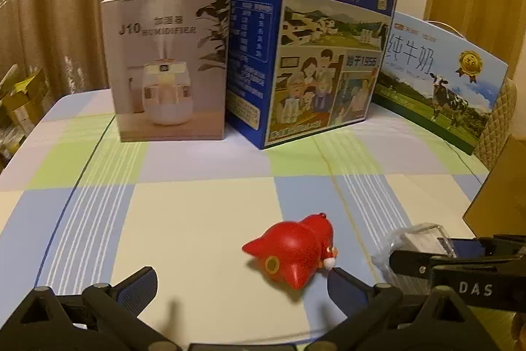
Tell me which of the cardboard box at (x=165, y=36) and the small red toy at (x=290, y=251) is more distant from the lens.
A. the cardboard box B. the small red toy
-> A
